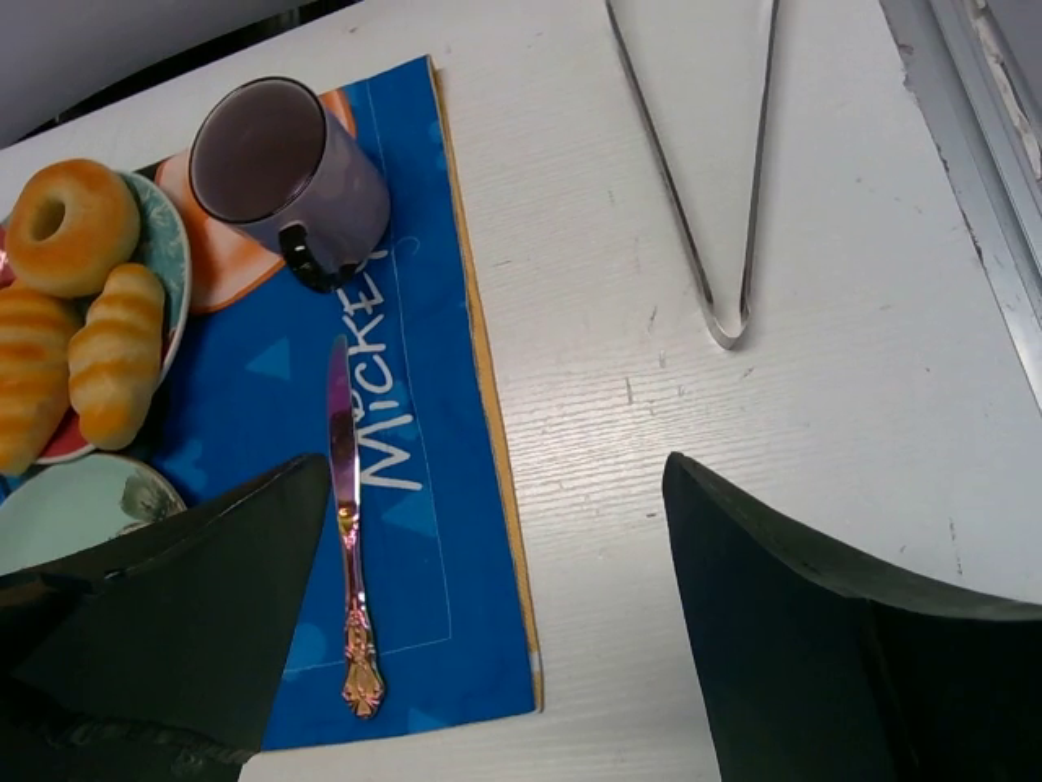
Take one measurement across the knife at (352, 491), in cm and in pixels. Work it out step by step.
Real size ≈ 22.3 cm
Edge pixels: (344, 342), (365, 718)
Size in pixels = √((365 - 344)² + (718 - 342)²) = 377 px
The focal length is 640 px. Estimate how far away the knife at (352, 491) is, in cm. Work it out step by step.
Depth = focal length × real size / size in pixels = 640 × 22.3 / 377 = 37.9 cm
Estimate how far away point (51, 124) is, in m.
0.55
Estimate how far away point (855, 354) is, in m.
0.33
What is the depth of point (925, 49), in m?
0.35
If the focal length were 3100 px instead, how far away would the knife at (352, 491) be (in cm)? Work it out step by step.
Depth = focal length × real size / size in pixels = 3100 × 22.3 / 377 = 183.4 cm
